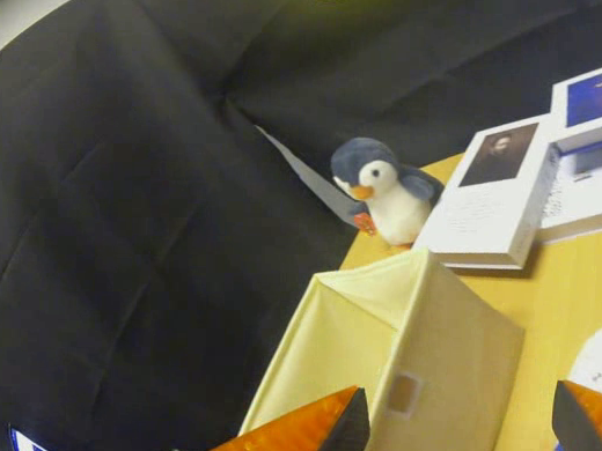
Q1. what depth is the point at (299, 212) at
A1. approximately 1252 mm

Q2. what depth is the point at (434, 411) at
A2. approximately 246 mm

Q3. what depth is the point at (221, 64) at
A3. approximately 1075 mm

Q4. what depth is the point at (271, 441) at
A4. approximately 103 mm

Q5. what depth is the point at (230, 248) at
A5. approximately 1144 mm

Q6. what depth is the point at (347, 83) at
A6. approximately 862 mm

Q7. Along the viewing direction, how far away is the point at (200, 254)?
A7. approximately 1107 mm

